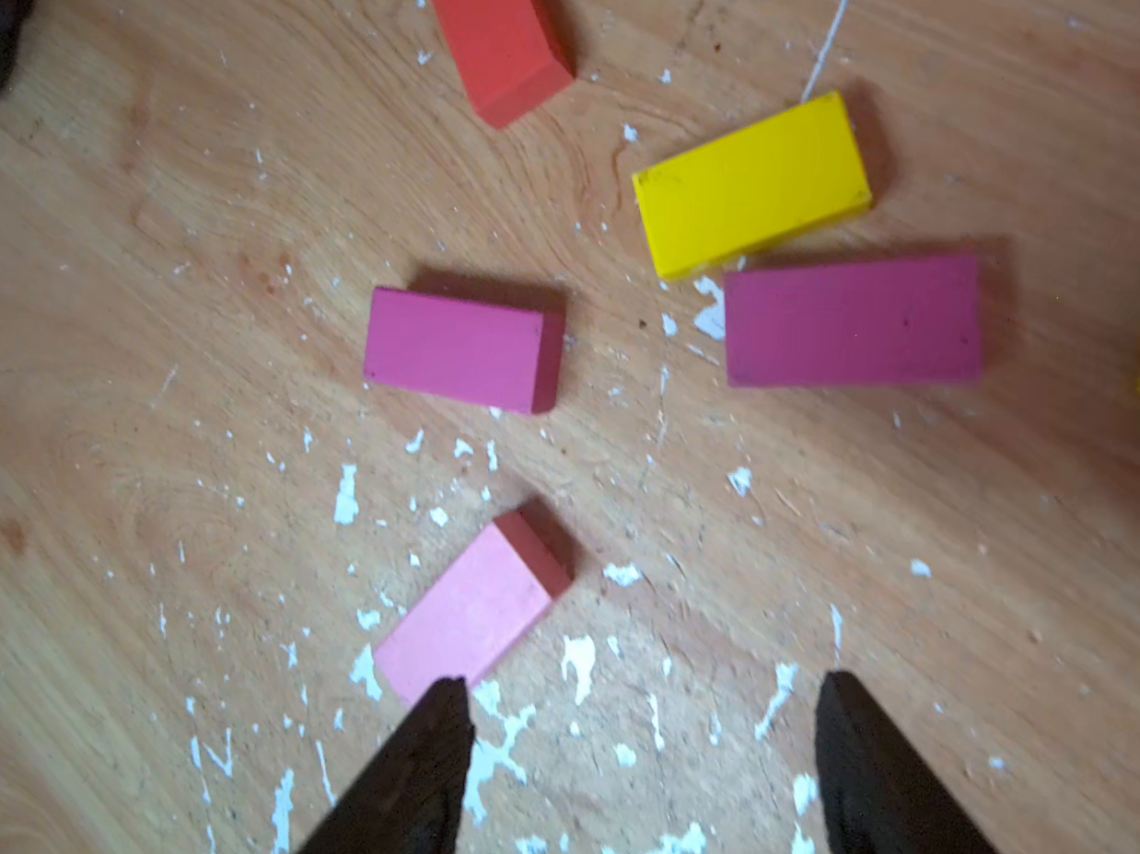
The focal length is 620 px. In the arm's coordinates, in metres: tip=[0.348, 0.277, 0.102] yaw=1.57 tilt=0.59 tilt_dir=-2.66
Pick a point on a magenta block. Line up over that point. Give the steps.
Magenta block: at (845, 322)
Where the gripper would land: (740, 565)
Error right in the picture ≈ 0.029 m
Error up in the picture ≈ 0.063 m
Picture right, in the arm's axes = (cos(yaw), sin(yaw)) = (cos(1.57), sin(1.57)) = (0.001, 1.000)
Picture up, in the arm's axes = (-sin(yaw), cos(yaw)) = (-1.000, 0.001)
Move = error right × picture right + error up × picture up = 0.029 × (0.001, 1.000) + 0.063 × (-1.000, 0.001) = (-0.063, 0.029) m
Target = tip + move = (0.348, 0.277) + (-0.063, 0.029) = (0.285, 0.306) m
Length of the move = √((-0.063)² + 0.029²) = 0.069 m
Lined up already (within 0.02 m)? 0.069 ≥ 0.02, so no
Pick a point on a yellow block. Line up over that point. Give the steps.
Yellow block: at (772, 180)
Where the gripper would land: (740, 565)
Error right in the picture ≈ 0.011 m
Error up in the picture ≈ 0.098 m
Picture right, in the arm's axes = (cos(yaw), sin(yaw)) = (cos(1.57), sin(1.57)) = (0.001, 1.000)
Picture up, in the arm's axes = (-sin(yaw), cos(yaw)) = (-1.000, 0.001)
Move = error right × picture right + error up × picture up = 0.011 × (0.001, 1.000) + 0.098 × (-1.000, 0.001) = (-0.098, 0.011) m
Target = tip + move = (0.348, 0.277) + (-0.098, 0.011) = (0.250, 0.288) m
Length of the move = √((-0.098)² + 0.011²) = 0.099 m
Lined up already (within 0.02 m)? 0.099 ≥ 0.02, so no
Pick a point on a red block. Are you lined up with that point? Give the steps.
Red block: at (508, 54)
Where the gripper would land: (740, 565)
Error right in the picture ≈ -0.067 m
Error up in the picture ≈ 0.140 m
Picture right, in the arm's axes = (cos(yaw), sin(yaw)) = (cos(1.57), sin(1.57)) = (0.001, 1.000)
Picture up, in the arm's axes = (-sin(yaw), cos(yaw)) = (-1.000, 0.001)
Move = error right × picture right + error up × picture up = -0.067 × (0.001, 1.000) + 0.140 × (-1.000, 0.001) = (-0.140, -0.067) m
Target = tip + move = (0.348, 0.277) + (-0.140, -0.067) = (0.208, 0.210) m
Length of the move = √((-0.140)² + (-0.067)²) = 0.155 m
Lined up (within 0.02 m)? 0.155 ≥ 0.02, so no
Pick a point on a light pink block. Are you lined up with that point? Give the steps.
Light pink block: at (502, 583)
Where the gripper would land: (740, 565)
Error right in the picture ≈ -0.068 m
Error up in the picture ≈ -0.007 m
Picture right, in the arm's axes = (cos(yaw), sin(yaw)) = (cos(1.57), sin(1.57)) = (0.001, 1.000)
Picture up, in the arm's axes = (-sin(yaw), cos(yaw)) = (-1.000, 0.001)
Move = error right × picture right + error up × picture up = -0.068 × (0.001, 1.000) + (-0.007) × (-1.000, 0.001) = (0.007, -0.068) m
Target = tip + move = (0.348, 0.277) + (0.007, -0.068) = (0.355, 0.209) m
Length of the move = √(0.007² + (-0.068)²) = 0.068 m
Lined up (within 0.02 m)? 0.068 ≥ 0.02, so no
